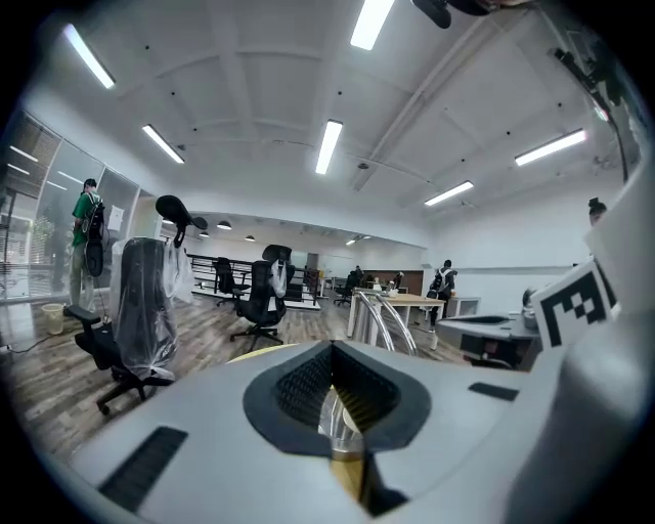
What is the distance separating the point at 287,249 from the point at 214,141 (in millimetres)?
3762

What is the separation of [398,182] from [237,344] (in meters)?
4.596

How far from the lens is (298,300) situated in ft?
13.867

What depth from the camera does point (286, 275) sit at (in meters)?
1.607

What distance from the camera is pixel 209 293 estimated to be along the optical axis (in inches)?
130.46

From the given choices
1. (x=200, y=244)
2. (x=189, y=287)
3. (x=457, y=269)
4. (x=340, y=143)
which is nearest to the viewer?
(x=189, y=287)

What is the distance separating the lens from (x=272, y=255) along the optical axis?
1515 mm

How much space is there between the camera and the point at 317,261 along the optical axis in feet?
18.250

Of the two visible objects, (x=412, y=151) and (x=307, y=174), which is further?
(x=307, y=174)

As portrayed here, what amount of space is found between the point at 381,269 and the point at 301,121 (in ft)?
17.344

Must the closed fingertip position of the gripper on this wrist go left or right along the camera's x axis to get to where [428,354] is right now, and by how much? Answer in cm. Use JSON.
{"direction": "right", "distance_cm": 136.0}

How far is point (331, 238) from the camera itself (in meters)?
5.633

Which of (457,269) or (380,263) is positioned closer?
(457,269)

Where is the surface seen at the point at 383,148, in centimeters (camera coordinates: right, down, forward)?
(105.7, -231.7, 261.9)

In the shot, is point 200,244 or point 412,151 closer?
point 412,151

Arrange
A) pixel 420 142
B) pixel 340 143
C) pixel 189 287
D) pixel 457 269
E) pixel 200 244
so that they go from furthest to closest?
pixel 200 244
pixel 457 269
pixel 340 143
pixel 420 142
pixel 189 287

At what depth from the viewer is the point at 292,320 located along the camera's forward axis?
2705 millimetres

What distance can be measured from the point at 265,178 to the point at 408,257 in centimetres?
543.3

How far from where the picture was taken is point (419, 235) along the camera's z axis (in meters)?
4.462

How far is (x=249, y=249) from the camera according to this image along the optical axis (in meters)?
5.166

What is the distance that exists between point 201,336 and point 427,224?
611.5 centimetres

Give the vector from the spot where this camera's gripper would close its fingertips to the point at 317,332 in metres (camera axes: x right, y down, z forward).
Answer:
(-0.216, 1.049, 2.253)

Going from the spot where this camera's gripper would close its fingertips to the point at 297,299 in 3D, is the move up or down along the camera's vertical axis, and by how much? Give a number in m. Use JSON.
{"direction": "down", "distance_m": 0.936}

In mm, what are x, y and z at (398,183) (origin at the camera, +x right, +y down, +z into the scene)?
(1749, -2066, 3556)

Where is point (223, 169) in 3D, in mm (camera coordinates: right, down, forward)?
(-2898, -2556, 3322)

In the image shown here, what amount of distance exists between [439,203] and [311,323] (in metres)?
4.566

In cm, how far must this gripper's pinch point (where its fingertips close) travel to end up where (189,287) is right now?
98.1
